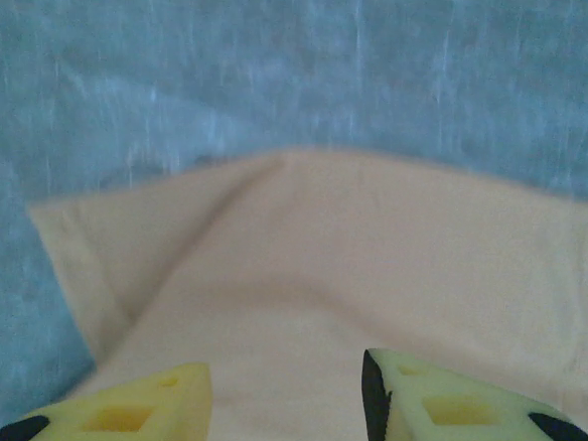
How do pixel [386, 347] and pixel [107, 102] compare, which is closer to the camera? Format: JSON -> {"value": "pixel [107, 102]"}
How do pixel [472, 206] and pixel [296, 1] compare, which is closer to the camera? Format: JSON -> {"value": "pixel [296, 1]"}
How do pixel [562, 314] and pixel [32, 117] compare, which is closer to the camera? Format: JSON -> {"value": "pixel [32, 117]"}
